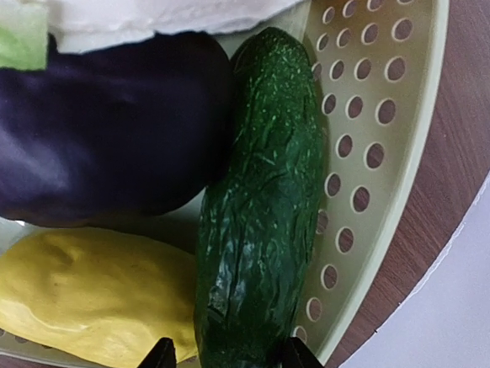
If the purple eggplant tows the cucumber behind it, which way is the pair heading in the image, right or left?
left
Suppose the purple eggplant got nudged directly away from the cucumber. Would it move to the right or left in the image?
left
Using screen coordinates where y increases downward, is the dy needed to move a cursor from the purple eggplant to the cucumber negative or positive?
positive
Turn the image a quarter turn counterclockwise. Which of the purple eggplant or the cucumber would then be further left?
the purple eggplant
